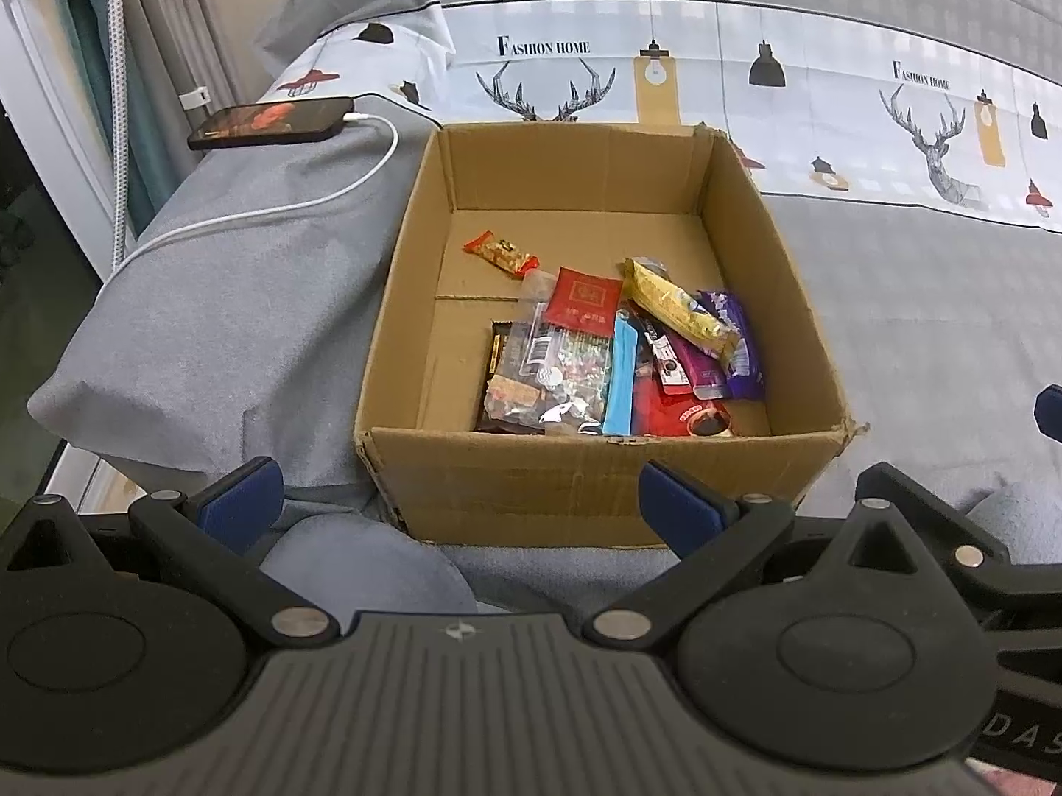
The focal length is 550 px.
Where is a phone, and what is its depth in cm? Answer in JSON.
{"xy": [274, 123], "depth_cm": 46.2}
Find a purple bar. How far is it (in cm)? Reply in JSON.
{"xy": [748, 372], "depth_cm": 36.9}
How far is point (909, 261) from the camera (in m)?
0.48
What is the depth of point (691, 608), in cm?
6.1
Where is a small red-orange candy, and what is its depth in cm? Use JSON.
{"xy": [500, 253], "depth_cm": 49.2}
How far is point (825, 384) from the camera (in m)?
0.27
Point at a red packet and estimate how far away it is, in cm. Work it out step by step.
Location: (583, 300)
Opposite edges: (551, 294), (616, 309)
Apparent size = √((616 − 551)² + (309 − 294)²) = 67 px
Actual size ≈ 5.3 cm
Distance from the camera = focal length × actual size / apparent size = 550 × 5.3 / 67 = 43.5 cm
